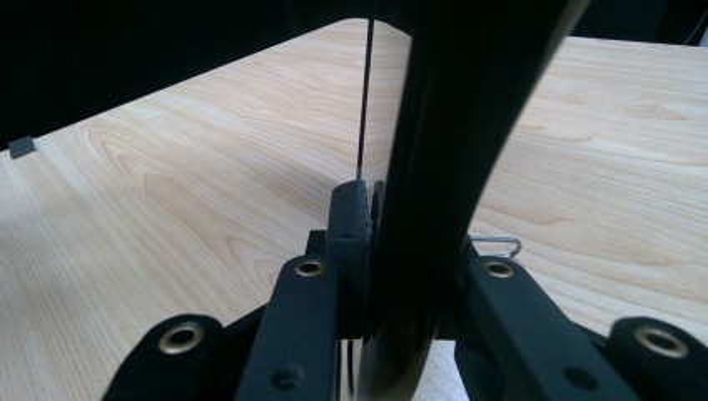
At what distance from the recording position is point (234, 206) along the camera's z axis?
0.250 meters

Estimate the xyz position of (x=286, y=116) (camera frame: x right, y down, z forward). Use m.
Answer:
(-0.066, -0.082, 0.355)

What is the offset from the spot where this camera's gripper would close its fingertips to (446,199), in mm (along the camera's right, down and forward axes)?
(6, -7, -54)

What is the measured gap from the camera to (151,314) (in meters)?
0.186

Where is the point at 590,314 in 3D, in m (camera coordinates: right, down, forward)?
(0.103, 0.050, 0.157)

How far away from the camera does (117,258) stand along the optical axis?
223mm

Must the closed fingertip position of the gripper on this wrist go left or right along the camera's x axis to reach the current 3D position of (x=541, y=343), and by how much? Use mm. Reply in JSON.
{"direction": "right", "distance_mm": 20}

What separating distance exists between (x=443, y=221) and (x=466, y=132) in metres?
0.016

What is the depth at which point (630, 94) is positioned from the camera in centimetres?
30.7

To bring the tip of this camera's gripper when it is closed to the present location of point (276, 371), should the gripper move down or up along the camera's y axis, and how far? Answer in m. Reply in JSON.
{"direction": "down", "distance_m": 0.017}

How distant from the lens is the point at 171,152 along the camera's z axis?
32.4 cm

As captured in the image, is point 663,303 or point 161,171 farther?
point 161,171

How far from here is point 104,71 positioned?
36.42 inches

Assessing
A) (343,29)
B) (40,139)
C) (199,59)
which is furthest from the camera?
(199,59)

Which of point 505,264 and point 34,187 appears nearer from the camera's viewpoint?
point 505,264

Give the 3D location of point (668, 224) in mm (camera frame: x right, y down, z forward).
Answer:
(167, 13, 190)

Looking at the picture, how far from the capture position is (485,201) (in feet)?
0.730

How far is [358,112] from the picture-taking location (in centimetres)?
34.1

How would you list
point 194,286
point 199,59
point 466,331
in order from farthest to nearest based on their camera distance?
1. point 199,59
2. point 194,286
3. point 466,331

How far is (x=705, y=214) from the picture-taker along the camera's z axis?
193 millimetres

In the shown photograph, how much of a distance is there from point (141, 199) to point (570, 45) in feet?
1.527

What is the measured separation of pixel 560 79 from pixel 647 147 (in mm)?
128

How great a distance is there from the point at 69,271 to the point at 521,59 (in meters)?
0.268

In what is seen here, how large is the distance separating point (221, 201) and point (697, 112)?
14.12 inches

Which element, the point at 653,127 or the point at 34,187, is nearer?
the point at 653,127

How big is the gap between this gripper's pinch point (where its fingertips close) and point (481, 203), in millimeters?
129

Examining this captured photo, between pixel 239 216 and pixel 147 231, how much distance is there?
6.2cm
